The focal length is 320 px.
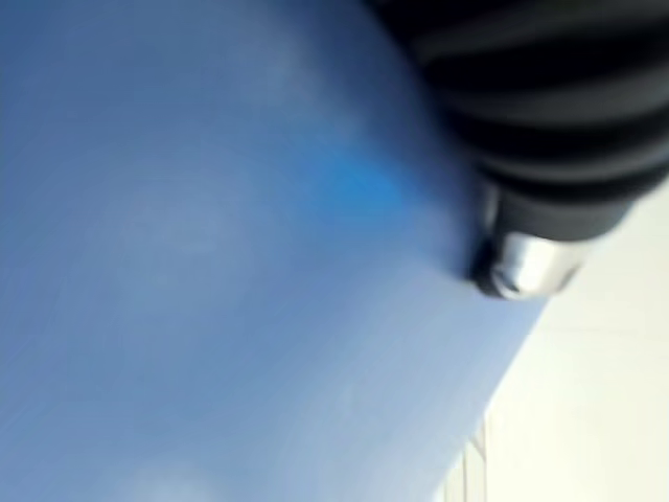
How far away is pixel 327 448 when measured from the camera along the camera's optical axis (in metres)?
0.12

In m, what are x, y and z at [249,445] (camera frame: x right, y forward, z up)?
(-0.028, 0.097, -0.057)

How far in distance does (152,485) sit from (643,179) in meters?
0.15

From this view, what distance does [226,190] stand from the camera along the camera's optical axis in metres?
0.07

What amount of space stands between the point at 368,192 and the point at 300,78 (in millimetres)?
34

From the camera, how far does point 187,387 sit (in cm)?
7.8

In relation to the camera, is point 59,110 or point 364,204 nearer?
point 59,110

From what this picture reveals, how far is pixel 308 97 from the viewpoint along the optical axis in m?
0.07

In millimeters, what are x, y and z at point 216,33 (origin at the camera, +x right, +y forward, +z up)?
(-23, 58, 41)

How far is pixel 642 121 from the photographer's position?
2.74 inches

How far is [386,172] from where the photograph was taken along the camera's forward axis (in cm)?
9.4

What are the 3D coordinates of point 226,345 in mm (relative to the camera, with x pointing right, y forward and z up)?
(-31, 84, -23)

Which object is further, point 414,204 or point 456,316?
point 456,316

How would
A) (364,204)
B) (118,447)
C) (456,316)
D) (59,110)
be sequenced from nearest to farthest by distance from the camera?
1. (59,110)
2. (118,447)
3. (364,204)
4. (456,316)

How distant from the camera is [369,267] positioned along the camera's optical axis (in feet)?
0.34

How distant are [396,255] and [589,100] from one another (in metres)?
0.06

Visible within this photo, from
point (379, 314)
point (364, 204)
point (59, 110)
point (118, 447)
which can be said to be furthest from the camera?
point (379, 314)

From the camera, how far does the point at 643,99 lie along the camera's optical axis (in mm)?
66

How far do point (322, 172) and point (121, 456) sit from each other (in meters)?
0.08

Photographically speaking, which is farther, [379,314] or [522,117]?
[379,314]

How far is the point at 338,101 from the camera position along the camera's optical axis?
80mm

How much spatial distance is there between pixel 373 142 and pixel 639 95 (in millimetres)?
59
